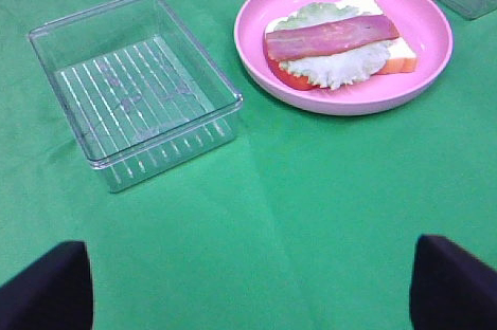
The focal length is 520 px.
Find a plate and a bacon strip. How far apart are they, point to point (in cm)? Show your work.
Plate: at (422, 22), depth ~ 53.8 cm
Bacon strip: at (347, 34), depth ~ 50.5 cm
Offset in the image plane ~ 8.5 cm
Depth offset = 53.8 - 50.5 = 3.3 cm
Distance = sqrt(offset in the image plane**2 + depth offset**2) = sqrt(8.5**2 + 3.3**2) = 9.1 cm
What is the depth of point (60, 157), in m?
0.457
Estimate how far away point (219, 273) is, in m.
0.383
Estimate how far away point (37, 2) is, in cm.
60.8
